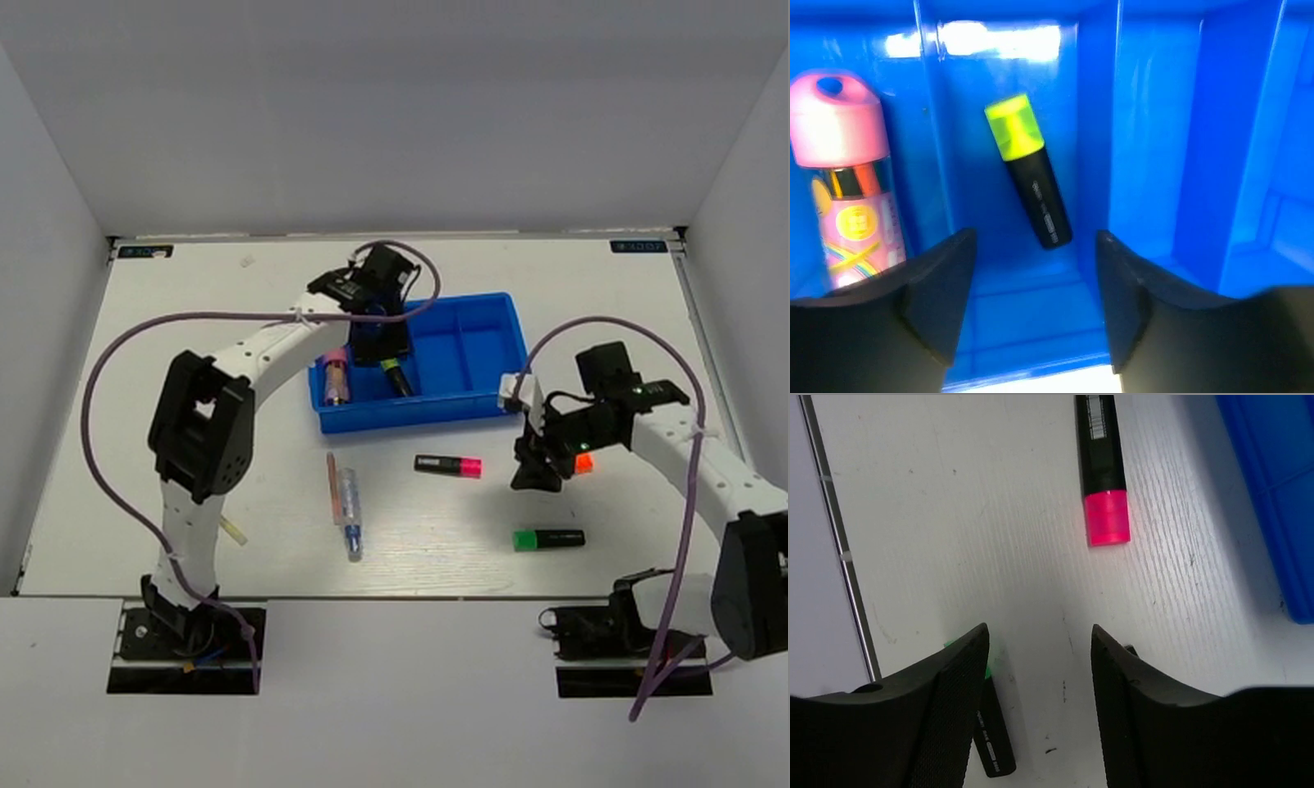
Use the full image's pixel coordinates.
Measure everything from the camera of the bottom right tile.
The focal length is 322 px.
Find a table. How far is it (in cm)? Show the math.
Location: (954, 518)
Edge pixels: (867, 614), (1255, 516)
Apparent size = √((1255 − 867)² + (614 − 516)²) = 400 px
Real size ≈ 28.8 cm
Distance = focal length × real size ÷ apparent size = 322 × 28.8 ÷ 400 = 23.2 cm
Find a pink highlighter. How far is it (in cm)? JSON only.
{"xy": [1102, 468], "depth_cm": 20.1}
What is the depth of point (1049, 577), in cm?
22.6
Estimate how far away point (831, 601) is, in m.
0.254
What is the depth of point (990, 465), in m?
0.228
